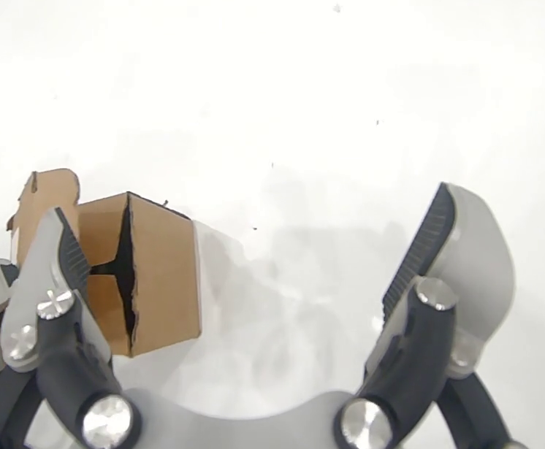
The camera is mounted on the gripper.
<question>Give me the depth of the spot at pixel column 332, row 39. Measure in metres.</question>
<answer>0.263 metres.</answer>
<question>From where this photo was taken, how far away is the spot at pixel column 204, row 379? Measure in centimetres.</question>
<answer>23.0 centimetres.</answer>
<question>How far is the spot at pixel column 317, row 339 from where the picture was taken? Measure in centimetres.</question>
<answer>22.2 centimetres.</answer>
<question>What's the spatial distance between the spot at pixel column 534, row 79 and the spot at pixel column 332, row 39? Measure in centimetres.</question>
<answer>13.3 centimetres.</answer>
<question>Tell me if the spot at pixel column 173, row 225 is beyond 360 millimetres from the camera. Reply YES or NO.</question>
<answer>NO.</answer>
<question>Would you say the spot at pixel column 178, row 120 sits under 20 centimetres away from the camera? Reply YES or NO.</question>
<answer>NO.</answer>
